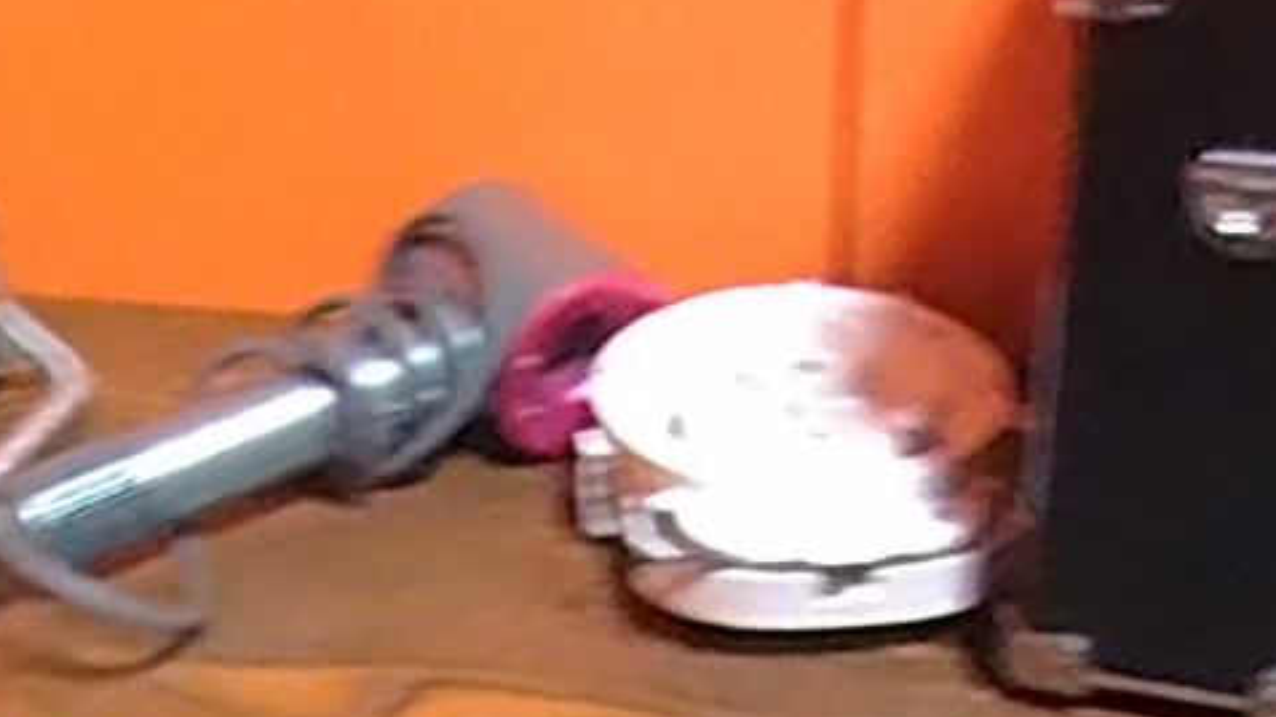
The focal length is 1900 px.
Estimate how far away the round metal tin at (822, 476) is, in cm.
64.0
